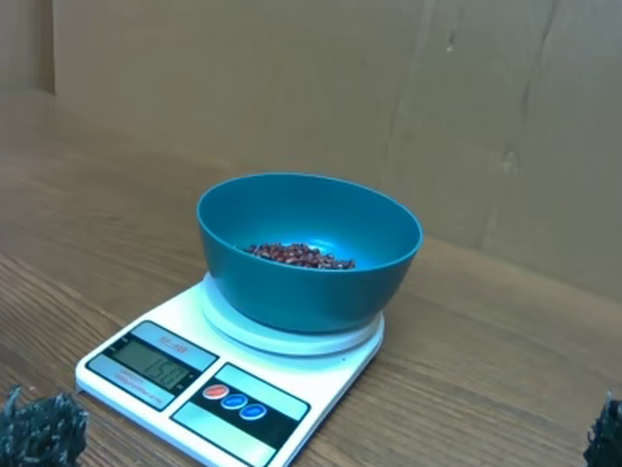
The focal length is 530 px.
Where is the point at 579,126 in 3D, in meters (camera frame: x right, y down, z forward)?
(0.283, -0.112, 0.534)

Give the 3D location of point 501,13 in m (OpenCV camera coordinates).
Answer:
(0.205, -0.235, 0.547)

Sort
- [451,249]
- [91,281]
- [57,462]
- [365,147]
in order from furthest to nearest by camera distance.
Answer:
1. [365,147]
2. [451,249]
3. [91,281]
4. [57,462]

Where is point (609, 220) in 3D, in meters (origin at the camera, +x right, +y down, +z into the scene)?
(0.321, -0.014, 0.542)

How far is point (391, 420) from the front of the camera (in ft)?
1.16

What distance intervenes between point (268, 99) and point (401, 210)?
0.38m

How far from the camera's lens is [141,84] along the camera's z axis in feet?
2.83

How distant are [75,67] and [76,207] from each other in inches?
18.46

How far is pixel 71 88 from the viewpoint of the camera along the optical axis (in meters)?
0.96

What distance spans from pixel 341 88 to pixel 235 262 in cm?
40.4

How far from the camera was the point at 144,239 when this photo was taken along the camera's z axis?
53.7 centimetres

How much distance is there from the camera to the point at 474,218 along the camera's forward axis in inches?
24.53

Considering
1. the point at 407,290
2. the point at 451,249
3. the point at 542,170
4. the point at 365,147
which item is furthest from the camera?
the point at 365,147

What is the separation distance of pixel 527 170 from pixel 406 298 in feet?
0.70

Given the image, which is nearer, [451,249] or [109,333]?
[109,333]

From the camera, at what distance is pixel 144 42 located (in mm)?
833

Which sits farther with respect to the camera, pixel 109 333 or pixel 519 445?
pixel 109 333

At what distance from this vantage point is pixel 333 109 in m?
0.69

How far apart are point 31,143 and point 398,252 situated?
581 millimetres

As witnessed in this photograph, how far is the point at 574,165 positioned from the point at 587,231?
2.95 inches

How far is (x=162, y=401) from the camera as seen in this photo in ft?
1.06

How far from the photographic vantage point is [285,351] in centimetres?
35.6

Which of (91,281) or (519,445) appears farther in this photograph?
(91,281)
